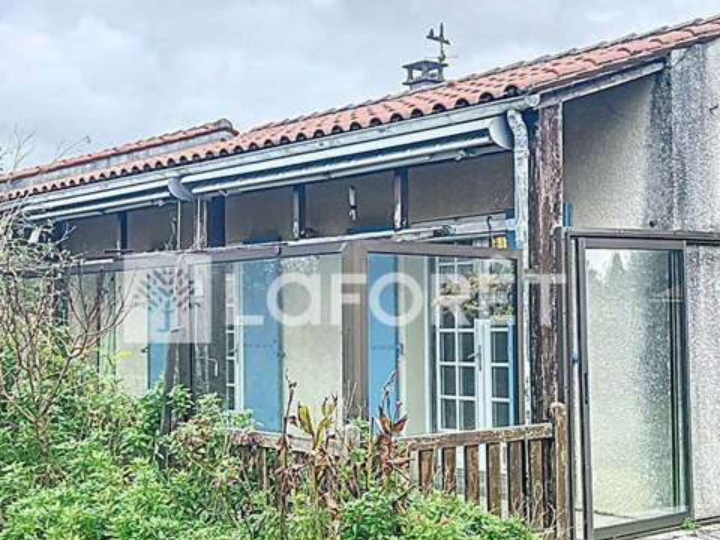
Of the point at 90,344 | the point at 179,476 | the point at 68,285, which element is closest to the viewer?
the point at 179,476

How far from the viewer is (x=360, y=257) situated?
627 centimetres

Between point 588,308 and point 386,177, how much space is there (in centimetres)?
223

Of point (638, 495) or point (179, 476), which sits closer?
point (179, 476)

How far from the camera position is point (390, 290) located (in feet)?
21.9

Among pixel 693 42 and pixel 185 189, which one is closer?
pixel 693 42

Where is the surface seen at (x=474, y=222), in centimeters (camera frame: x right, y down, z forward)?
(87, -36, 785)

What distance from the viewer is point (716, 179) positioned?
8.17 metres

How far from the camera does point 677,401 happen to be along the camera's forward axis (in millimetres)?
7861

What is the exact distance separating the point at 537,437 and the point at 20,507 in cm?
332

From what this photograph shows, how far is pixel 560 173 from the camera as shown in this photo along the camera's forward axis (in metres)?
7.00

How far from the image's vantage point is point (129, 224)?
11.7 metres

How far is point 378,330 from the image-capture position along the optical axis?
6646mm

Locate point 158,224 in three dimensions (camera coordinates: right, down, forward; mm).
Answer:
(-2204, -496, 11254)

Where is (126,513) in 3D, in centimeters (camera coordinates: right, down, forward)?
(-137, 143, 601)

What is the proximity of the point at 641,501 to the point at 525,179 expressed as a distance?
265 cm

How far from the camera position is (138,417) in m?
7.32

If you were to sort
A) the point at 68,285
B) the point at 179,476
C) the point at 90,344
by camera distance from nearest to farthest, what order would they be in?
the point at 179,476
the point at 90,344
the point at 68,285

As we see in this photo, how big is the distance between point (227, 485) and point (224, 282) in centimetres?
237

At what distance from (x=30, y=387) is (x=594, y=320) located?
13.4 ft

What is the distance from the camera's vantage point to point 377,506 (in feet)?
16.8

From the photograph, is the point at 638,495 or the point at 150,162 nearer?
the point at 638,495

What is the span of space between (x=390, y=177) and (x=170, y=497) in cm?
358
